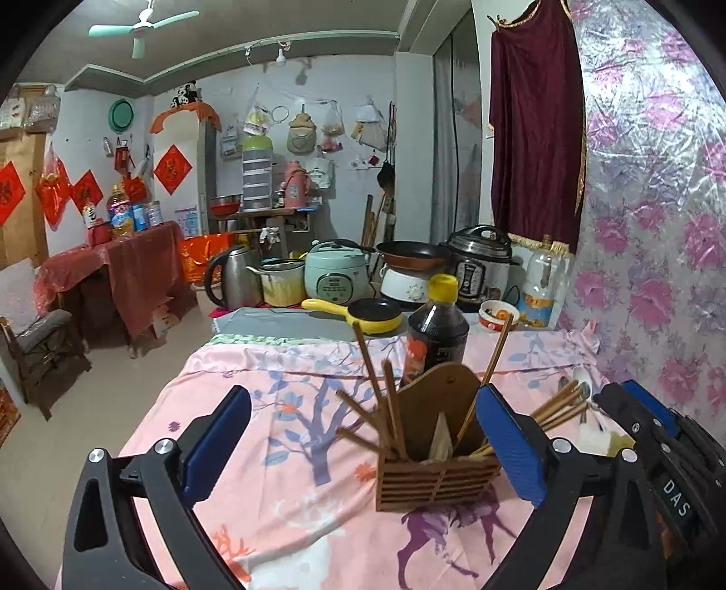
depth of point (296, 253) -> around 214 centimetres
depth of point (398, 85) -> around 174 centimetres
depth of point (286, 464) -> around 35 centimetres
